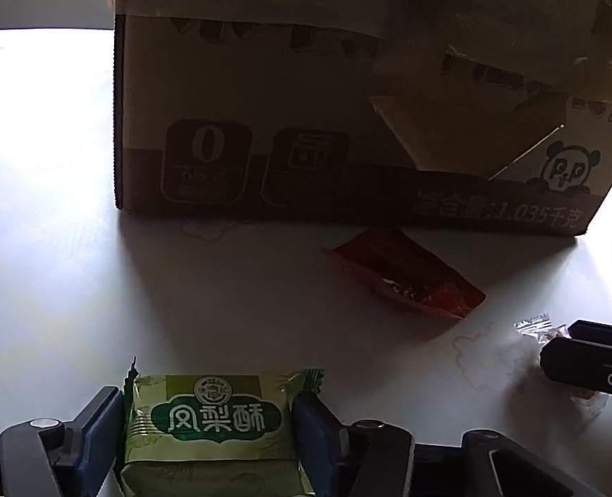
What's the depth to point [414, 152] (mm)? about 182 mm
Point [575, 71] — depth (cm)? about 22.0 cm
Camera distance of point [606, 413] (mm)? about 211 mm
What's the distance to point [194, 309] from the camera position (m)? about 0.200 m
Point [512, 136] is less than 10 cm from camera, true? no
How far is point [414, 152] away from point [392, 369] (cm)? about 8.3 cm
